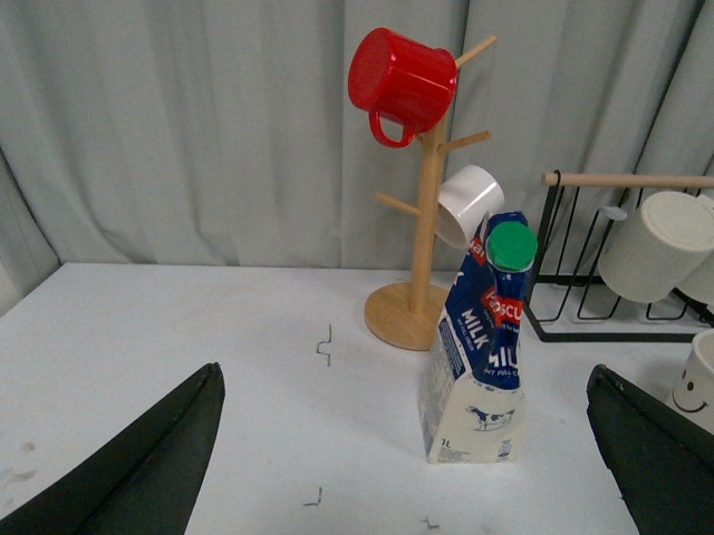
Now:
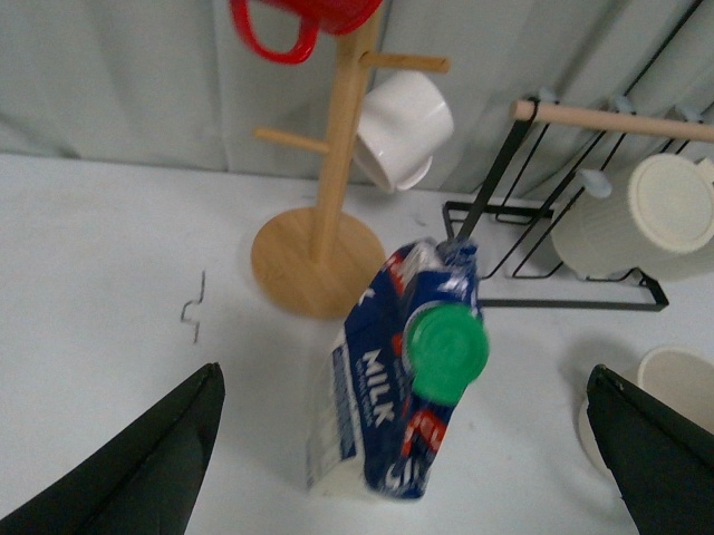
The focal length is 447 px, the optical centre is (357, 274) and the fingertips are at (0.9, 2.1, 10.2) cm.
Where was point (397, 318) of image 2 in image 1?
[482, 283]
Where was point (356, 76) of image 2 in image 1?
[435, 159]
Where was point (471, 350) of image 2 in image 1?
[526, 243]
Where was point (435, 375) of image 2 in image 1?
[506, 253]
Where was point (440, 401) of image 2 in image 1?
[511, 269]
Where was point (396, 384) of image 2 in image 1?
[487, 323]
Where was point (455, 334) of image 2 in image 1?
[515, 235]
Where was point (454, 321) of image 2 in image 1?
[514, 228]
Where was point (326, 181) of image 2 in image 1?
[419, 238]
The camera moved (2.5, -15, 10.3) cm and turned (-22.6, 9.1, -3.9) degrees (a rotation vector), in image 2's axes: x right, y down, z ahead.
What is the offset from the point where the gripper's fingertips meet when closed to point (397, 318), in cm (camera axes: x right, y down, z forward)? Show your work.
Same point in image 1: (482, 283)
Lens distortion: small
Corrected for the turn = (482, 283) rotated by (22.6, -9.1, 3.9) degrees = (419, 108)
Parallax in y = 108 - 318 = -210 px
Pixels from centre = 108 - 274 = -166 px
Depth = (focal length · move down - pixels from centre · move ahead) / parallax = (447 · (-15) - (-166) · 10.3) / (-210) = (-6705 - (-1709.8)) / (-210) = -4995.2 / (-210) = 23.8 cm
Right of the camera = (x - centre x) · depth / focal length = (397 - 357) · 23.8 / 447 = 2.1 cm
Down from the camera = (y - centre y) · depth / focal length = (318 - 274) · 23.8 / 447 = 2.3 cm
From the fingertips = (right, down, depth) - fingertips = (2.1, 2.3, 23.8) - (0.9, 2.1, 10.2) = (1.2, 0.2, 13.6) cm
Between the fingers? no
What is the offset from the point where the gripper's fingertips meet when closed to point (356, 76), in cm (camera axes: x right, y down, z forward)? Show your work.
Same point in image 1: (435, 159)
Lens distortion: small
Corrected for the turn = (435, 159) rotated by (22.6, -9.1, 3.9) degrees = (387, -54)
Parallax in y = -54 - 76 = -130 px
Pixels from centre = -54 - 274 = -328 px
Depth = (focal length · move down - pixels from centre · move ahead) / parallax = (447 · (-15) - (-328) · 10.3) / (-130) = (-6705 - (-3378.4)) / (-130) = -3326.6 / (-130) = 25.6 cm
Right of the camera = (x - centre x) · depth / focal length = (356 - 357) · 25.6 / 447 = -0.1 cm
Down from the camera = (y - centre y) · depth / focal length = (76 - 274) · 25.6 / 447 = -11.3 cm
From the fingertips = (right, down, depth) - fingertips = (-0.1, -11.3, 25.6) - (0.9, 2.1, 10.2) = (-1.0, -13.4, 15.4) cm
Between the fingers? no
